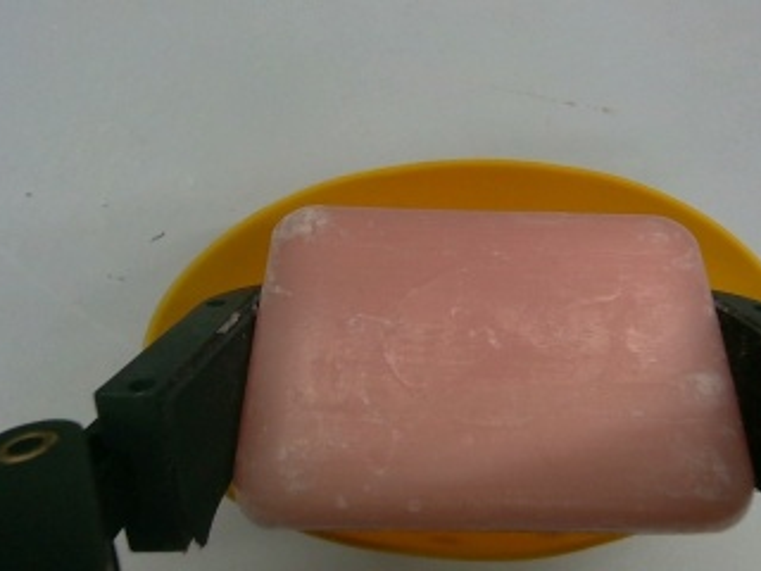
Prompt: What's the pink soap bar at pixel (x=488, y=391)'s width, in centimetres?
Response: 5 cm

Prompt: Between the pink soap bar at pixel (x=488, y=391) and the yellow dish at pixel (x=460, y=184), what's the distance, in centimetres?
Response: 6 cm

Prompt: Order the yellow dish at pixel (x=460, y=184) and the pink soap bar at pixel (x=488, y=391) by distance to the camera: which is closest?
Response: the pink soap bar

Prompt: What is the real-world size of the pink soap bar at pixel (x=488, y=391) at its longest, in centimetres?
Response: 7 cm

